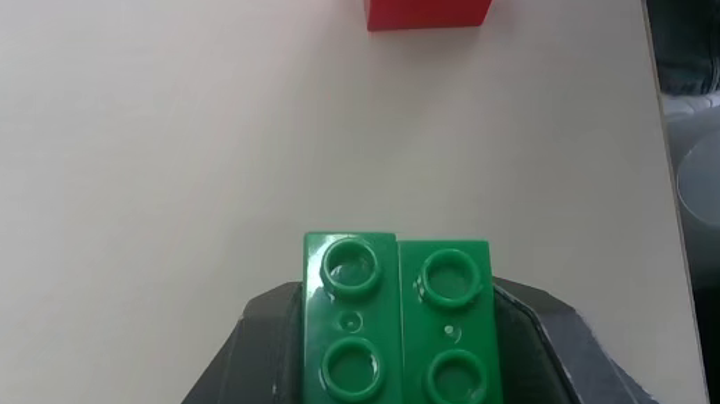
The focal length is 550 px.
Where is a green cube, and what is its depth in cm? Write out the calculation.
Location: (350, 268)
Opposite edges: (305, 331), (401, 331)
Size in pixels = 401 − 305 = 96 px
True size ≈ 1.5 cm
Depth = focal length × true size ÷ size in pixels = 550 × 1.5 ÷ 96 = 8.6 cm
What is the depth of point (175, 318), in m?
0.115
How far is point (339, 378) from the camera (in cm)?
8.4
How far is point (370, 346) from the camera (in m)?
0.083
